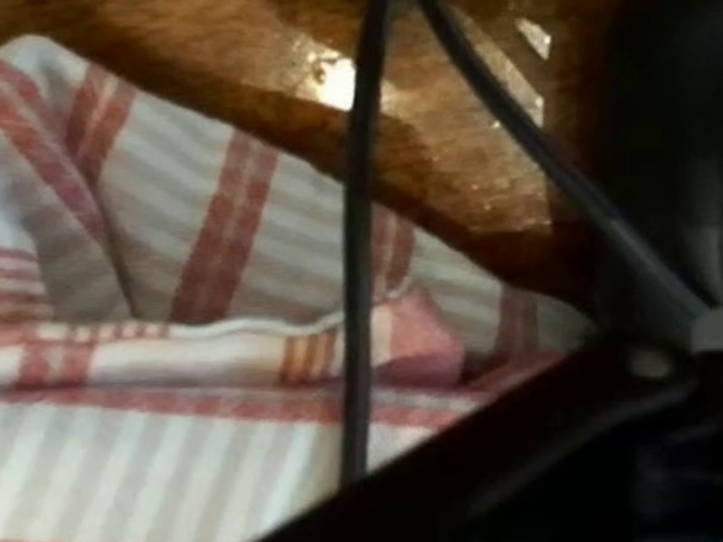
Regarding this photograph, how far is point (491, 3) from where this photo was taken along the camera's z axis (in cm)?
21.4

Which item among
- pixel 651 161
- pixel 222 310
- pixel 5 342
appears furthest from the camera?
pixel 222 310

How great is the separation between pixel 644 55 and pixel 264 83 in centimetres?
7.3

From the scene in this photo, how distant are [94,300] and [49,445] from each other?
3.7 cm

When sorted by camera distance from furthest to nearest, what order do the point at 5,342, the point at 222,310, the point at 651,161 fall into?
the point at 222,310
the point at 651,161
the point at 5,342

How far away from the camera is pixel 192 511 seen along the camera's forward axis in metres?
0.181

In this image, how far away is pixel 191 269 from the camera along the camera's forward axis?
0.213 metres

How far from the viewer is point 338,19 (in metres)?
0.217

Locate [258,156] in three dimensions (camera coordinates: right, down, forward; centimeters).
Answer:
(-1.8, -2.1, 21.9)

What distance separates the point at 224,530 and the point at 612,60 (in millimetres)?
105

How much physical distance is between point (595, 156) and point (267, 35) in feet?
0.217

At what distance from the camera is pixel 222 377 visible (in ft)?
0.604

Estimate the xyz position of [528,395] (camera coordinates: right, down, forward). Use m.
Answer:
(0.017, 0.013, 0.115)

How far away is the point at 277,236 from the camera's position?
21.5 cm

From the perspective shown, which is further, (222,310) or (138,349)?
(222,310)

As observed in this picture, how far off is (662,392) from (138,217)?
0.121m

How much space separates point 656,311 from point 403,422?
50 mm

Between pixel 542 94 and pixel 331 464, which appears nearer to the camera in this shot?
pixel 331 464

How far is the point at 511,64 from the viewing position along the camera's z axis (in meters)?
0.220

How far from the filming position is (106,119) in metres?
0.208

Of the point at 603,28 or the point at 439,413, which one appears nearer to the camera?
the point at 439,413

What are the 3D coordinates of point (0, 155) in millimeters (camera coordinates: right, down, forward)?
(-55, -19, 192)

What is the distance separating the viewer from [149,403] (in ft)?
0.584
